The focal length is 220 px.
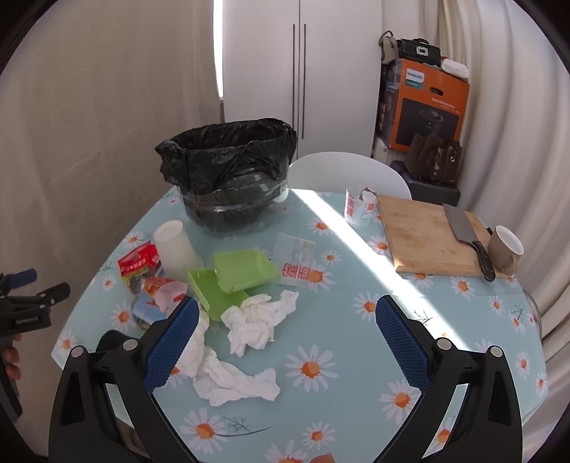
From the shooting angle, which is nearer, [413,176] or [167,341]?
[167,341]

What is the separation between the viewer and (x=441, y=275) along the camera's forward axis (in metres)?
0.343

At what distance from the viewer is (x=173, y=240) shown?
293 mm

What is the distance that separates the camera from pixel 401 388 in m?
0.204

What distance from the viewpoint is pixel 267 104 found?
1.211 m

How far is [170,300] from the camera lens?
289mm

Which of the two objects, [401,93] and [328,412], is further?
[401,93]

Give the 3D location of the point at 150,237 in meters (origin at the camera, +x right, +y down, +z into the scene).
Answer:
(-0.302, 0.000, 0.431)

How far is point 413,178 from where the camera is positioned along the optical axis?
91.0 cm

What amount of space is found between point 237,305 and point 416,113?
46.91 inches

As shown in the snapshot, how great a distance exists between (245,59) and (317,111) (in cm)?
57.9

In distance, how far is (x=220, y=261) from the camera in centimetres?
31.9

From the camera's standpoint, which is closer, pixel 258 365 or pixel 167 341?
pixel 167 341

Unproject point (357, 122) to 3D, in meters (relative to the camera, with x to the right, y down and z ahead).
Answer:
(0.459, -0.724, 1.200)

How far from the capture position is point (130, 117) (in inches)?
21.59

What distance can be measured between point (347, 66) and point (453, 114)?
2.200 ft

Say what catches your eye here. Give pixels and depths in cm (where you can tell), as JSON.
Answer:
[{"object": "brown mug", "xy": [504, 249]}, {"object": "cutting board", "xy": [431, 239], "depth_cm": 39.9}, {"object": "cleaver", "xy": [467, 235], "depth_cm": 39.7}, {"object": "clear plastic cup", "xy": [298, 262]}]

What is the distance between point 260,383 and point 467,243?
0.513 meters
